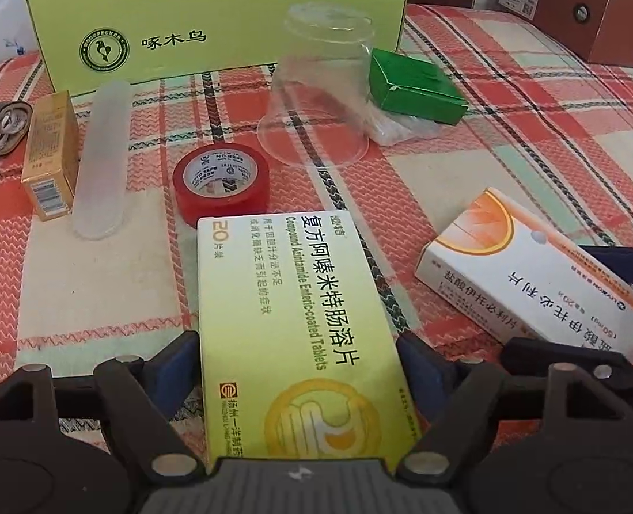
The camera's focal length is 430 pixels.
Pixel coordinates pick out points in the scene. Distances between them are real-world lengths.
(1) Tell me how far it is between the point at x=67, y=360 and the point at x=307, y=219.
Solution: Somewhere around 0.117 metres.
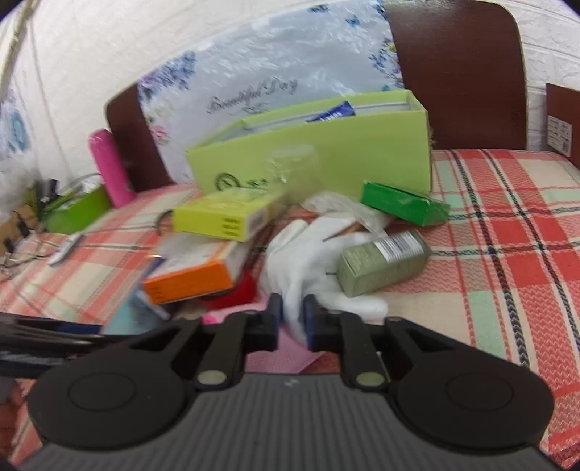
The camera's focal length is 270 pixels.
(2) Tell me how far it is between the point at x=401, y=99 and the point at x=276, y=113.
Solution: Somewhere around 0.195 metres.
